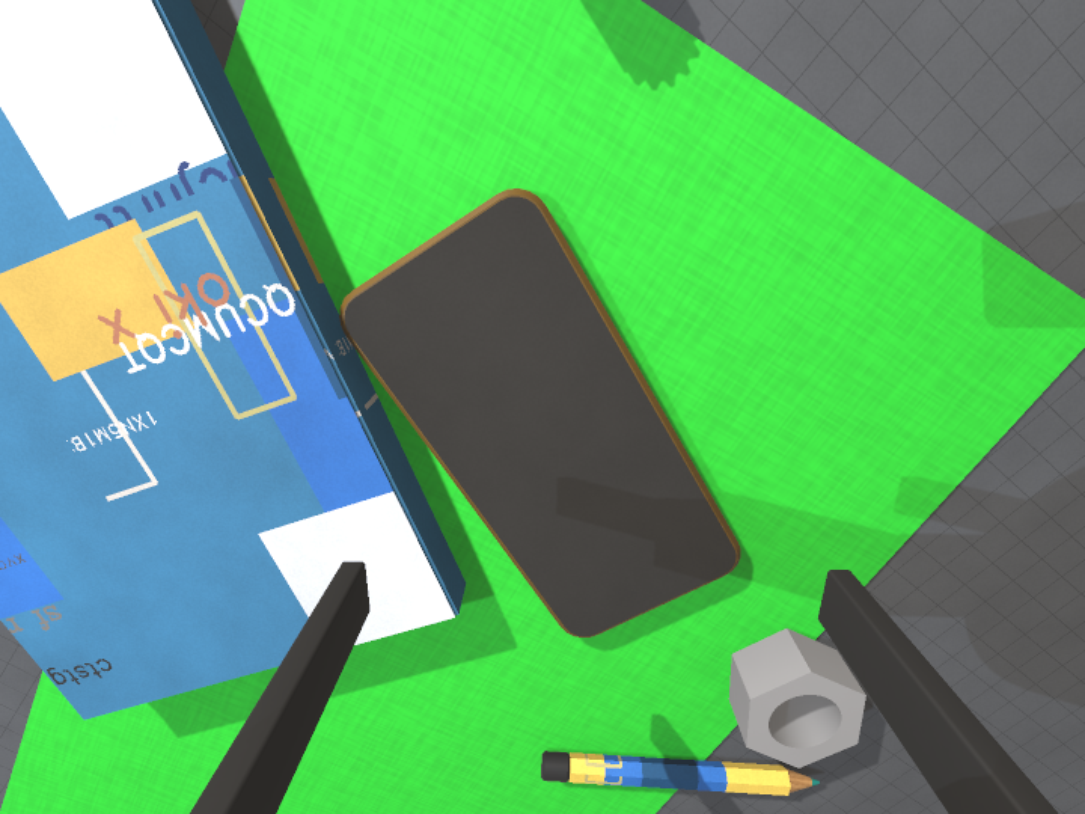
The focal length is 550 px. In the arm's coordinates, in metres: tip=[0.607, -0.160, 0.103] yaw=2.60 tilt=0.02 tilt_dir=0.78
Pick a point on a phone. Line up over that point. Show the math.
Phone: pixel (541, 415)
Spot straight below the gripper: (579, 458)
Gap right in the image ≈ -0.012 m
Gap up in the image ≈ 0.014 m
Image right, in the arm's axes = (cos(yaw), sin(yaw)) = (cos(2.60), sin(2.60)) = (-0.857, 0.516)
Image up, in the arm's axes = (-sin(yaw), cos(yaw)) = (-0.516, -0.857)
Move = gap right × image right + gap up × image up = -0.012 × (-0.857, 0.516) + 0.014 × (-0.516, -0.857) = (0.003, -0.018) m
New position = tip + move = (0.607, -0.160) + (0.003, -0.018) = (0.610, -0.178) m
Length of the move = √(0.003² + (-0.018)²) = 0.018 m
Lined up to begin with (within 0.02 m)? 0.018 < 0.02, so yes
